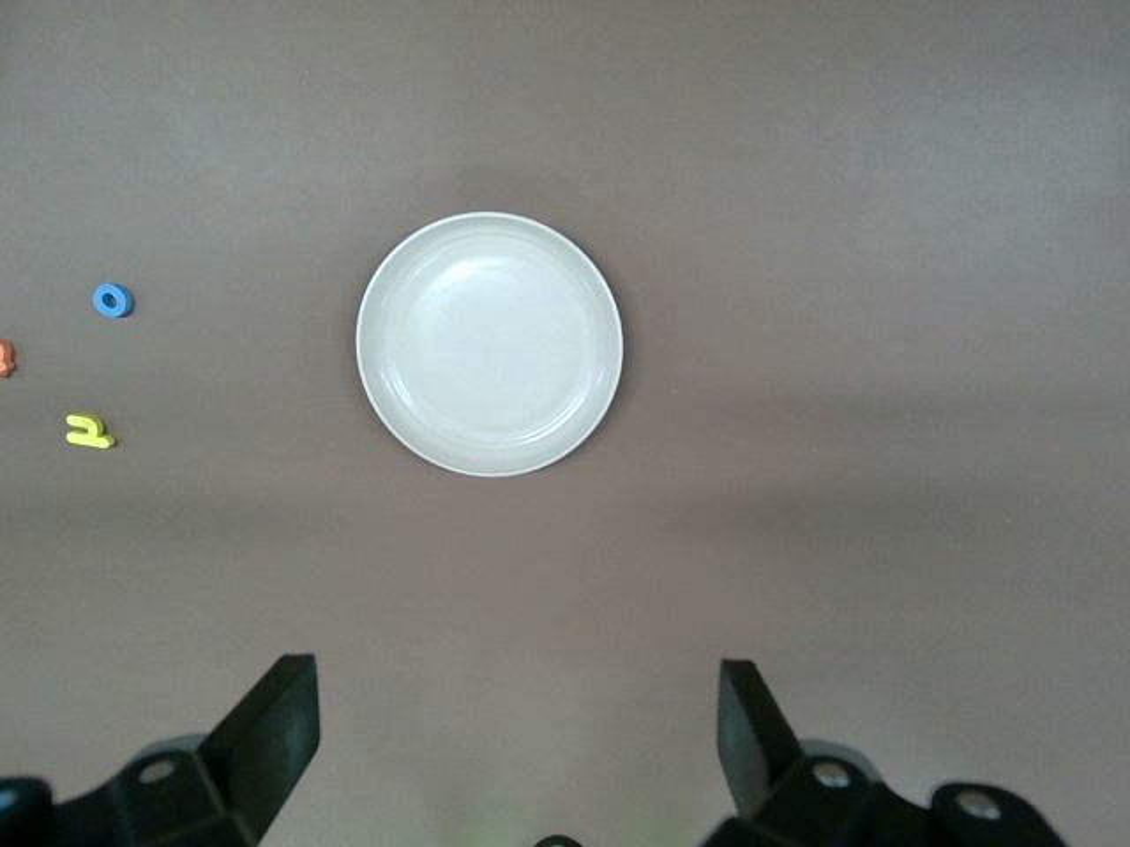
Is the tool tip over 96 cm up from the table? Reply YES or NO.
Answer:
NO
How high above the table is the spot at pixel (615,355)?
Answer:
2.3 cm
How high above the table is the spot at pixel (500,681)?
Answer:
0.0 cm
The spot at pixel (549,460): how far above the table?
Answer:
2.1 cm
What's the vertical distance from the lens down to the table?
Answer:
53.4 cm
